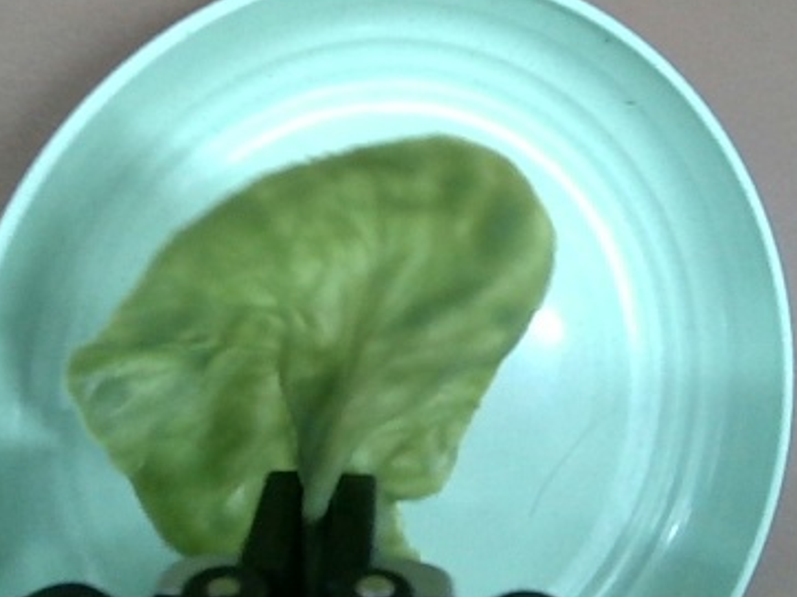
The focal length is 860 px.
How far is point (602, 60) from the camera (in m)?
0.201
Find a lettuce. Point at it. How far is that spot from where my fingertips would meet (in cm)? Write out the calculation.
Where the fingertips would meet: pixel (321, 550), depth ≈ 16.4 cm
Lettuce: pixel (326, 327), depth ≈ 15.7 cm
Forward = object depth - fingertip depth = 15.7 - 16.4 = -0.7 cm
Right of the fingertips ≈ 0.2 cm
Down from the fingertips ≈ -4.4 cm
Total distance = sqrt(forward^2 + right^2 + down^2) = sqrt((-0.7)^2 + 0.2^2 + (-4.4)^2) = 4.5 cm
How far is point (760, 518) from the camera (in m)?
0.215
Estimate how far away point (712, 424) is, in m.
0.223
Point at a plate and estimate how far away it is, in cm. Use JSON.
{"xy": [619, 470], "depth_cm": 22.6}
